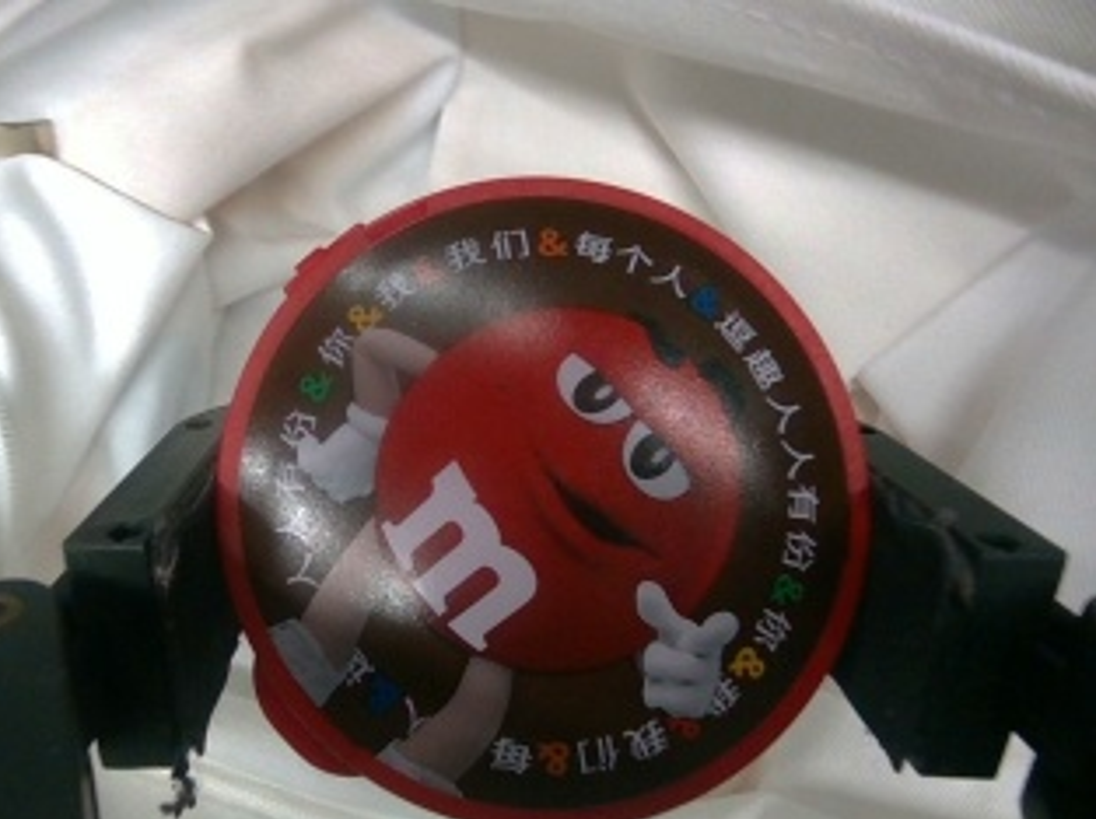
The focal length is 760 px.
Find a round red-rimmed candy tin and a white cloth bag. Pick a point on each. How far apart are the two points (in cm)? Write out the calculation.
Round red-rimmed candy tin: pixel (544, 544), depth ≈ 8.0 cm
White cloth bag: pixel (15, 299), depth ≈ 16.3 cm
Difference across the image ≈ 10.9 cm
Depth difference = 16.3 - 8.0 = 8.3 cm
Distance = √(difference across the image² + depth difference²) = √(10.9² + 8.3²) = 13.7 cm
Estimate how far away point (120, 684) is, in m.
0.07
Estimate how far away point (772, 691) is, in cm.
7.8
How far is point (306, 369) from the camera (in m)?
0.08
